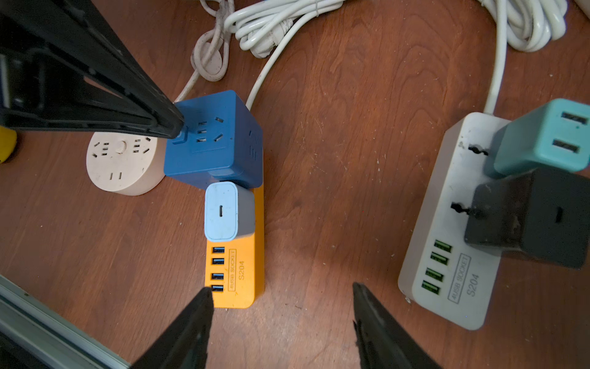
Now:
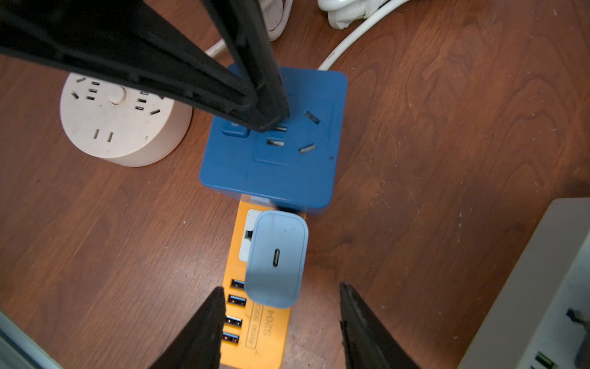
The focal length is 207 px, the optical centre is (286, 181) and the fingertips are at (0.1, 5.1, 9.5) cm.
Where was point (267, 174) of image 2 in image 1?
[199, 160]
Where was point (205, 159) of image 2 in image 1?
[165, 162]
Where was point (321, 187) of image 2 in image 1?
[228, 157]
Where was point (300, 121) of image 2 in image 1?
[213, 124]
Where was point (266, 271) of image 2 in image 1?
[216, 221]
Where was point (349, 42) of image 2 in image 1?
[269, 64]
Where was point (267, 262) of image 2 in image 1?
[215, 215]
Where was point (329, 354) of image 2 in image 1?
[299, 292]
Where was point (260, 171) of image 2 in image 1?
[195, 159]
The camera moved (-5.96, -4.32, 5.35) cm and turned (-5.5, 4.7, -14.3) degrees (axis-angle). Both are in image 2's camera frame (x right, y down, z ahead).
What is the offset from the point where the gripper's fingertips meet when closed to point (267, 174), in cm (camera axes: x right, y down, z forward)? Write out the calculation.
Same point in image 1: (199, 160)
Lens distortion: small
Without the rotation = (199, 160) rotated by (5.5, -4.7, 14.3) degrees = (187, 114)
Parallax in x = 187 - 267 = -80 px
Pixels from centre = 187 - 286 = -99 px
Depth = (focal length · move right - pixels from centre · move ahead) / parallax = (207 · (-5.96) - (-99) · 5.35) / (-80) = (-1233.72 - (-529.65)) / (-80) = -704.07 / (-80) = 8.8 cm
Right of the camera = (x - centre x) · depth / focal length = (267 - 286) · 8.8 / 207 = -0.8 cm
Down from the camera = (y - centre y) · depth / focal length = (174 - 181) · 8.8 / 207 = -0.3 cm
From the fingertips = (right, down, depth) - fingertips = (-0.8, -0.3, 8.8) - (0.1, 5.1, 9.5) = (-0.9, -5.4, -0.7) cm
Between the fingers? no
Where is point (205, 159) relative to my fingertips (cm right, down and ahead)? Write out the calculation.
Same point in image 1: (165, 162)
Lens distortion: small
Without the rotation = (165, 162) rotated by (5.5, -4.7, 14.3) degrees = (150, 106)
Parallax in x = 150 - 205 = -55 px
Pixels from centre = 150 - 286 = -136 px
Depth = (focal length · move right - pixels from centre · move ahead) / parallax = (207 · (-5.96) - (-136) · 5.35) / (-55) = (-1233.72 - (-727.6)) / (-55) = -506.12 / (-55) = 9.2 cm
Right of the camera = (x - centre x) · depth / focal length = (205 - 286) · 9.2 / 207 = -3.6 cm
Down from the camera = (y - centre y) · depth / focal length = (159 - 181) · 9.2 / 207 = -1.0 cm
From the fingertips = (right, down, depth) - fingertips = (-3.6, -1.0, 9.2) - (0.1, 5.1, 9.5) = (-3.7, -6.1, -0.3) cm
Between the fingers? no
